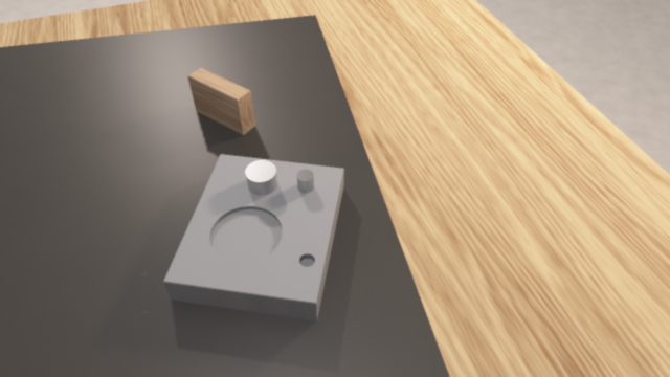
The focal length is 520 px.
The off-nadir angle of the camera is 43°.
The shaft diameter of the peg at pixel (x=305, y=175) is 11 mm.
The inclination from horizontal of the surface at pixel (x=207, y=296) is 90°.
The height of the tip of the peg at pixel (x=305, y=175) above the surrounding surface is 12 mm.
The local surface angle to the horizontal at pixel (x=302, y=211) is 0°.
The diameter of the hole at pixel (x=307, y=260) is 10 mm.
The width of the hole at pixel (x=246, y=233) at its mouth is 46 mm.
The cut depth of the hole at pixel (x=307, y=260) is 5 mm.
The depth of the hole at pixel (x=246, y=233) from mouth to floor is 3 mm.
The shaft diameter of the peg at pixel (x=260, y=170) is 21 mm.
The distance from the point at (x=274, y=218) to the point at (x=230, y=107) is 115 mm.
